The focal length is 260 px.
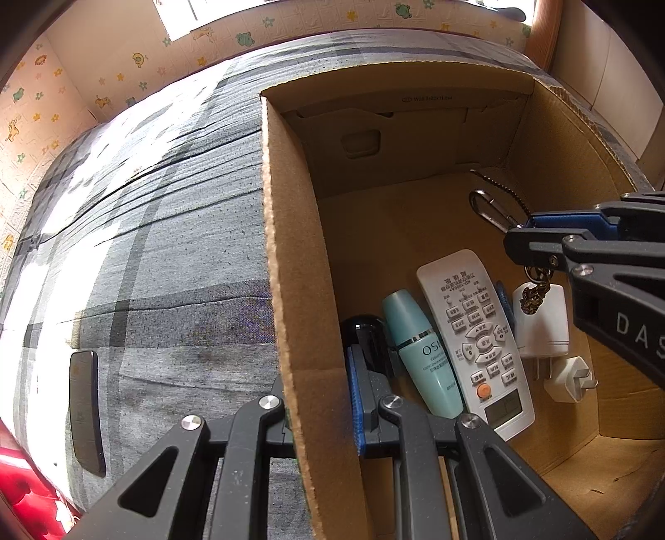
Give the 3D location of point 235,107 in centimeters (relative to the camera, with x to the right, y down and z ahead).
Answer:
(-17.1, -33.2, 36.6)

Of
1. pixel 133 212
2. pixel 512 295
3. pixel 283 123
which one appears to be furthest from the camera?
pixel 133 212

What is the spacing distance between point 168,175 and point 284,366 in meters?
0.387

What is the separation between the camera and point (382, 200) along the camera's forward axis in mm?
208

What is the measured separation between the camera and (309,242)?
0.346 ft

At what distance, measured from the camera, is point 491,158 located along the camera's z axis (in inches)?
7.40

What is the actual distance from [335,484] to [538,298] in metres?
0.137

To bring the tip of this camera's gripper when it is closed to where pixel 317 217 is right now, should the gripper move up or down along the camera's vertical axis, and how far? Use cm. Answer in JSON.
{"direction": "up", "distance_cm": 6.9}

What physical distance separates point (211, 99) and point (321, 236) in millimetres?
548

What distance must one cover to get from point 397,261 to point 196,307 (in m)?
0.172

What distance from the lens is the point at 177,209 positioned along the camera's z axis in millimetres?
266

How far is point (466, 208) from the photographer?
0.191 m

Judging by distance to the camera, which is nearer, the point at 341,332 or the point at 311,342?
the point at 311,342

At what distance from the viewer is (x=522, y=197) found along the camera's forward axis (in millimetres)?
184

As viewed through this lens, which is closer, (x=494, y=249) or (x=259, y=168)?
(x=494, y=249)

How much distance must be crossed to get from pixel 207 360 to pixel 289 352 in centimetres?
14.8

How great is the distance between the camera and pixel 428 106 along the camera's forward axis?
14.1 centimetres

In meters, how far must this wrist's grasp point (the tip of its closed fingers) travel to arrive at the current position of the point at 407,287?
0.081

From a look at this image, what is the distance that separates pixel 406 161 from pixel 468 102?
0.254 feet

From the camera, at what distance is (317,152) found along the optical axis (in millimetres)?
173

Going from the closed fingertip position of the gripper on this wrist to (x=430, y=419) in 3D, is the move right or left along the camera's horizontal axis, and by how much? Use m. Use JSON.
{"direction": "right", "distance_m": 0.035}

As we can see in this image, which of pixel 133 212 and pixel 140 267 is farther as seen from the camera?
pixel 133 212

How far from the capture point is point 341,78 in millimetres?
120

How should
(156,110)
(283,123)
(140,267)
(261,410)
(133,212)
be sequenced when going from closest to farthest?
1. (261,410)
2. (283,123)
3. (140,267)
4. (133,212)
5. (156,110)

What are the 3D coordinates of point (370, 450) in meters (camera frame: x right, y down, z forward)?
(0.013, 0.051, 0.067)

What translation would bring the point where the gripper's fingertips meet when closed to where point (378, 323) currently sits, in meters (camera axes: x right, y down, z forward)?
(0.030, -0.013, 0.020)

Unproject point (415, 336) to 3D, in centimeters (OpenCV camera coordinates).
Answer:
(5.2, 2.9, 14.4)
